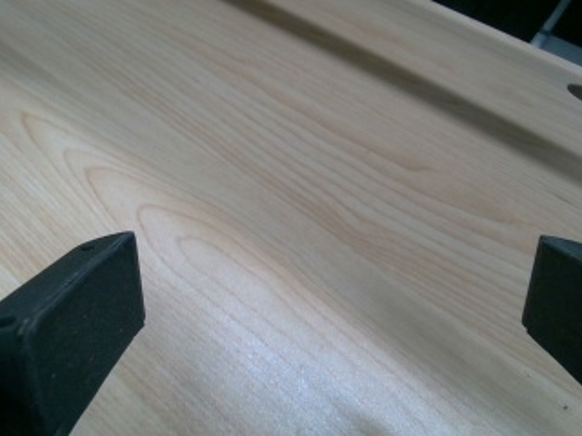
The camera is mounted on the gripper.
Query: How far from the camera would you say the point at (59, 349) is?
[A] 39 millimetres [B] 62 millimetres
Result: B
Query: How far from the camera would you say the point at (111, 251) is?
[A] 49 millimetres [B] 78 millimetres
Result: B
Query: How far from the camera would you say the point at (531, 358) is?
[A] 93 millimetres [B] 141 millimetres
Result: B
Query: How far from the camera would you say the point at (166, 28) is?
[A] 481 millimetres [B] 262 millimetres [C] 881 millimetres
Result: B
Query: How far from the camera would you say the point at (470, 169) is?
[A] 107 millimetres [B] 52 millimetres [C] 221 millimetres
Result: C
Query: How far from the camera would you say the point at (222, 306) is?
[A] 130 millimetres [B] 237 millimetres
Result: A
